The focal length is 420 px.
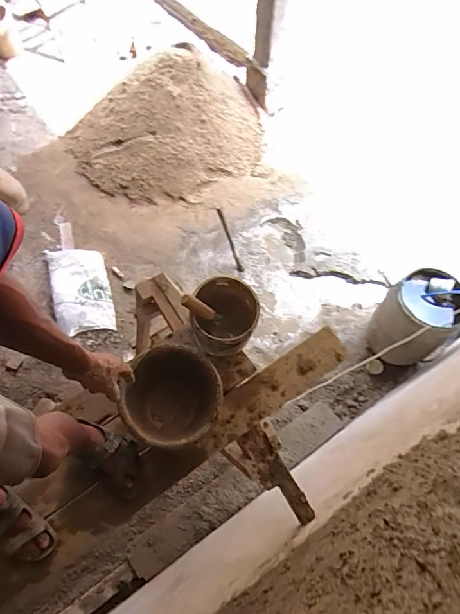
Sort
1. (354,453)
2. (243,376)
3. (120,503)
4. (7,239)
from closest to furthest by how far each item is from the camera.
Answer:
(7,239)
(120,503)
(243,376)
(354,453)

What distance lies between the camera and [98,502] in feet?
3.575

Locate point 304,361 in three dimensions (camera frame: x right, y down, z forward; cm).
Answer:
(21.8, 16.1, 124.5)

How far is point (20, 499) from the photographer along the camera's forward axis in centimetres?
107.2

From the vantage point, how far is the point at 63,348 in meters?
0.592

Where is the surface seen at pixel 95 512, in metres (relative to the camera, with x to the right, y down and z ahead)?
(-0.351, 0.535, 1.085)

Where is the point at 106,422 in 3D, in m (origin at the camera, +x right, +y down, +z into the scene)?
(-0.345, 0.325, 1.168)

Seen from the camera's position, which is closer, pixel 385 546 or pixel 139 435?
pixel 385 546

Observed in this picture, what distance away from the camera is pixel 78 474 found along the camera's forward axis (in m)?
1.095

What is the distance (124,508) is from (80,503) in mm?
115

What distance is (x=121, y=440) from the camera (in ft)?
3.762

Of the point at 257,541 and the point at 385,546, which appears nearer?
the point at 385,546

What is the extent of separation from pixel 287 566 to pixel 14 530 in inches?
25.87

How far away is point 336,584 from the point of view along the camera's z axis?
0.681 meters

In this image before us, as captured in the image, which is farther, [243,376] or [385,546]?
[243,376]

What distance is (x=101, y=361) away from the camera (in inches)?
26.08

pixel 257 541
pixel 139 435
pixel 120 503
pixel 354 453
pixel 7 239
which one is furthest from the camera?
pixel 257 541

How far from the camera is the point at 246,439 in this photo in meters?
1.228

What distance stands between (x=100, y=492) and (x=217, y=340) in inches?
19.97

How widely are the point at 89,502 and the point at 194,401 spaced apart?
1.228ft

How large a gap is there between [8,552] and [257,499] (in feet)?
6.382

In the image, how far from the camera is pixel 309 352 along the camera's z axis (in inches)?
49.41

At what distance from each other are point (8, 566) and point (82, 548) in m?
0.182
